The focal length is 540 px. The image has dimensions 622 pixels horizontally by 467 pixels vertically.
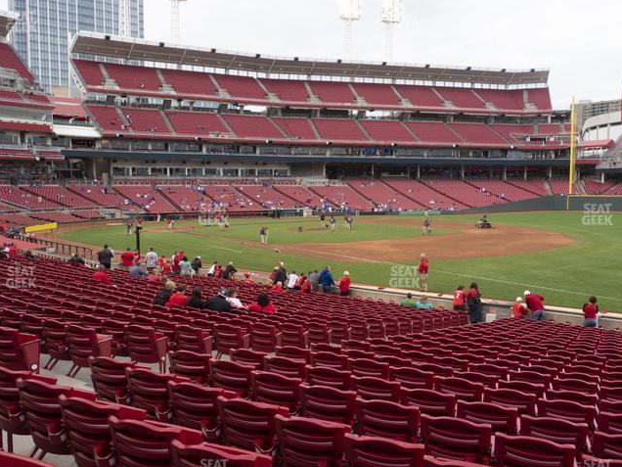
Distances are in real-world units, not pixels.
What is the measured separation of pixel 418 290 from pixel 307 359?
18200 millimetres

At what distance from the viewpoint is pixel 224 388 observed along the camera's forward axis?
657 centimetres

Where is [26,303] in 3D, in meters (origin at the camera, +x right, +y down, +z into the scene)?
(-5.79, 1.44, 10.96)

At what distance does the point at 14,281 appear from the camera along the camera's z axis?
51.0ft

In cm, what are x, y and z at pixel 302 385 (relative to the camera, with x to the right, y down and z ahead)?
(-9, 162, 575)

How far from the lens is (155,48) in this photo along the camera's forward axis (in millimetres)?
78789

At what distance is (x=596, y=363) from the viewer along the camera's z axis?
31.7 ft

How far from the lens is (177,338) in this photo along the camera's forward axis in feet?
30.5

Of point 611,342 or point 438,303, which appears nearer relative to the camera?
point 611,342

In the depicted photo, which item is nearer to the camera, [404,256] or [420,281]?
[420,281]

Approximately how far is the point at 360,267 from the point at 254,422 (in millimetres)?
26976

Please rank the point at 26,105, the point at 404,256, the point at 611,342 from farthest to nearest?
the point at 26,105 → the point at 404,256 → the point at 611,342

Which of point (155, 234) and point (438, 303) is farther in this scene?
point (155, 234)

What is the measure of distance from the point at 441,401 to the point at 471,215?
6804 centimetres

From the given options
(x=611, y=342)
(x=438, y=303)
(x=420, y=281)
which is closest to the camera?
(x=611, y=342)

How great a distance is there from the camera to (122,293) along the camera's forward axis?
593 inches

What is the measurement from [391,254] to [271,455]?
32.4 metres

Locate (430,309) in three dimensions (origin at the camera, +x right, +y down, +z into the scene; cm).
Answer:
(417, 266, 1872)

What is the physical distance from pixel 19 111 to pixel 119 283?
54968mm

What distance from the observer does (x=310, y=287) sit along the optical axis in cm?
2300

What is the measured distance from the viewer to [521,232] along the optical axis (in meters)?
48.7

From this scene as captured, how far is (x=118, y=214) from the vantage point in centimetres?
6250

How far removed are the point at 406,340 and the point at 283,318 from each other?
9.18 feet
